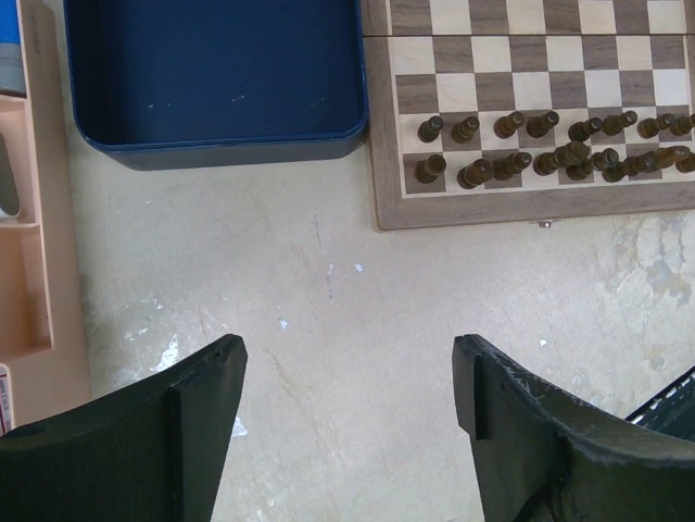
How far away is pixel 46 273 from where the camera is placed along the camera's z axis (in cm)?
30.4

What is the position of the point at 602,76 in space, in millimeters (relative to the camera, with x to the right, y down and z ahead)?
(204, -147, 359)

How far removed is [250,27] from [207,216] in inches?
5.81

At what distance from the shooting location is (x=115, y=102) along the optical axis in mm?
350

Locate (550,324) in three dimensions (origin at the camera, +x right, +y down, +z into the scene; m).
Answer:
(0.169, 0.053, 0.377)

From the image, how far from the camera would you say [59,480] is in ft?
0.207

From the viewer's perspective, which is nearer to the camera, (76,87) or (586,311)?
(76,87)

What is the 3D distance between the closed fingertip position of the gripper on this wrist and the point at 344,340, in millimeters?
217

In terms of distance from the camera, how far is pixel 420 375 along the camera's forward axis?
1.202 feet

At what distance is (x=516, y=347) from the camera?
37.4cm

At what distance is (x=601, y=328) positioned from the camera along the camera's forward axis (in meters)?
0.381

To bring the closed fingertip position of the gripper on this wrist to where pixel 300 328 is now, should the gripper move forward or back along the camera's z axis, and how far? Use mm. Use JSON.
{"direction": "forward", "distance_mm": 211}

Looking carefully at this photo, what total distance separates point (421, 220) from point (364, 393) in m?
0.140

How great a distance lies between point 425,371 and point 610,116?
249 millimetres

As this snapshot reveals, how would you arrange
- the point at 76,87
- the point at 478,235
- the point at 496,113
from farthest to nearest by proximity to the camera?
the point at 478,235 → the point at 496,113 → the point at 76,87

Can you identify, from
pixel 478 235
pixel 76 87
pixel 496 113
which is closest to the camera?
pixel 76 87

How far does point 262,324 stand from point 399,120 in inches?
7.22

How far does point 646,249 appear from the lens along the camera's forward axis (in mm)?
386

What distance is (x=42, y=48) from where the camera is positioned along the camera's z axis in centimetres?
32.8

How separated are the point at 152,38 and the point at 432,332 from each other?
12.05 inches

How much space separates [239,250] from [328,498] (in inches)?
7.94

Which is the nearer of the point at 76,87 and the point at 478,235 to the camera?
the point at 76,87

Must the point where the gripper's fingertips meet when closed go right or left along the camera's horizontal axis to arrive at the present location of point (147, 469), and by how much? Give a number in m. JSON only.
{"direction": "left", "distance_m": 0.039}

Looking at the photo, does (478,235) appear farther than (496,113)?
Yes

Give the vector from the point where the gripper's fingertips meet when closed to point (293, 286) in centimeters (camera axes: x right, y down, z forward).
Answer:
(-4.3, -0.7, 21.1)

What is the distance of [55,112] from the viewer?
336 mm

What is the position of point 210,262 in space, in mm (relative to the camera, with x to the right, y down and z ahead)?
(-101, 1, 355)
